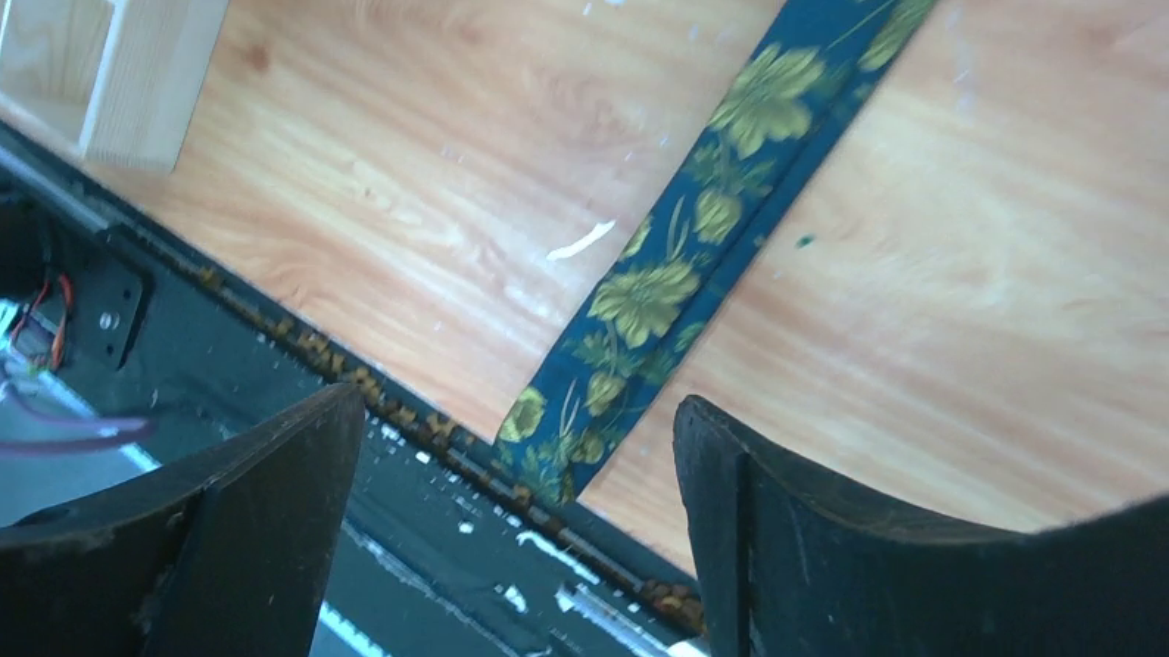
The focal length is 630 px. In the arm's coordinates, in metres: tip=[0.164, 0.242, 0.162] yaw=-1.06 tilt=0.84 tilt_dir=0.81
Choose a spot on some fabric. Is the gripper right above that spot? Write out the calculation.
Fabric: at (850, 18)
Going straight down, the gripper lands at: (622, 341)
Gap right in the picture ~ 0.085 m
Gap up in the picture ~ 0.122 m
Picture right, in the arm's axes = (cos(yaw), sin(yaw)) = (cos(-1.06), sin(-1.06)) = (0.489, -0.872)
Picture up, in the arm's axes = (-sin(yaw), cos(yaw)) = (0.872, 0.489)
Move = gap right * picture right + gap up * picture up = 0.085 * (0.489, -0.872) + 0.122 * (0.872, 0.489) = (0.148, -0.014) m
Goal = tip + move = (0.164, 0.242) + (0.148, -0.014) = (0.312, 0.228) m
Distance to move = sqrt(0.148**2 + (-0.014)**2) = 0.149 m
Lined up (within 0.02 m)? 0.149 >= 0.02, so no
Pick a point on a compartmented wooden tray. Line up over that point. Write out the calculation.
Compartmented wooden tray: at (78, 47)
Going straight down, the gripper lands at: (622, 341)
Gap right in the picture ~ -0.320 m
Gap up in the picture ~ 0.162 m
Picture right, in the arm's axes = (cos(yaw), sin(yaw)) = (cos(-1.06), sin(-1.06)) = (0.489, -0.872)
Picture up, in the arm's axes = (-sin(yaw), cos(yaw)) = (0.872, 0.489)
Move = gap right * picture right + gap up * picture up = -0.320 * (0.489, -0.872) + 0.162 * (0.872, 0.489) = (-0.015, 0.358) m
Goal = tip + move = (0.164, 0.242) + (-0.015, 0.358) = (0.149, 0.600) m
Distance to move = sqrt((-0.015)**2 + 0.358**2) = 0.358 m
Lined up to begin with (within 0.02 m)? 0.358 >= 0.02, so no
